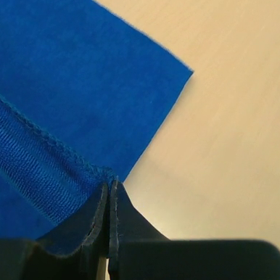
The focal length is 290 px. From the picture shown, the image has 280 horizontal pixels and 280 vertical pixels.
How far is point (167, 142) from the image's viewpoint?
296mm

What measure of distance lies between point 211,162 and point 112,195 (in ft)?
0.66

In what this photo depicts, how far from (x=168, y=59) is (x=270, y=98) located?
0.413 ft

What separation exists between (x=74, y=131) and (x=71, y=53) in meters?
0.08

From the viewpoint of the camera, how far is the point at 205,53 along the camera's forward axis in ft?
1.09

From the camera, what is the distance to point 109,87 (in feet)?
0.97

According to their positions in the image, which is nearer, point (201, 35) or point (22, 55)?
point (22, 55)

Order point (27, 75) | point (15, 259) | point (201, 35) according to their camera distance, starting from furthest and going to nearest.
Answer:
point (201, 35)
point (27, 75)
point (15, 259)

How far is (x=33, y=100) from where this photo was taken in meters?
0.27

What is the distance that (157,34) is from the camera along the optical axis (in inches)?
12.77

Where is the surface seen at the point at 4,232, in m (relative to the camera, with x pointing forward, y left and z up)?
(0.237, 0.118, -0.080)

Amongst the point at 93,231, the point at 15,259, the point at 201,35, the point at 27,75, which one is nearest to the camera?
the point at 15,259

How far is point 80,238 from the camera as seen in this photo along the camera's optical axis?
0.249 feet

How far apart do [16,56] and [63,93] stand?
60 mm

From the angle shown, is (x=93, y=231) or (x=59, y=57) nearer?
(x=93, y=231)

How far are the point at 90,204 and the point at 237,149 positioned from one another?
0.778 ft

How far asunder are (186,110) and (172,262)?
28.4cm

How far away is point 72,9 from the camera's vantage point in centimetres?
30.6

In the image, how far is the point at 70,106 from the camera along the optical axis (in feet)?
0.92

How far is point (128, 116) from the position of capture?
0.955 ft

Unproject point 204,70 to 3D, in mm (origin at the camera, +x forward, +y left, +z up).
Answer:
(326, -71, 76)

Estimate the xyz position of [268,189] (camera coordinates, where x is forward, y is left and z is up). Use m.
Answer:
(0.307, -0.135, -0.052)
